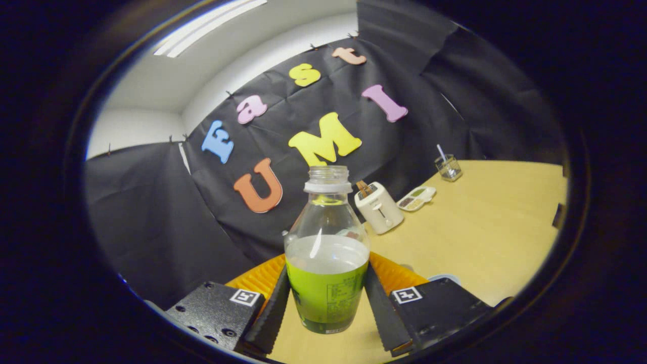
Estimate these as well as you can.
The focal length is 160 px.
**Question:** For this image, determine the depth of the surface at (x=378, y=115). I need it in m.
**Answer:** 0.811 m

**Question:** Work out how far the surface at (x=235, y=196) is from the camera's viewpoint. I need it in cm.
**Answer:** 91.8 cm

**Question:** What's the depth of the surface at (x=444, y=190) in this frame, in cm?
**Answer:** 55.0 cm

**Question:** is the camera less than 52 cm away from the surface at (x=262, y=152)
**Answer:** no

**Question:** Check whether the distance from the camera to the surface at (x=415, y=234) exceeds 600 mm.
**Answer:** no

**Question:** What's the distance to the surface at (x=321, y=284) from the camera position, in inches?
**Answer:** 3.4 in

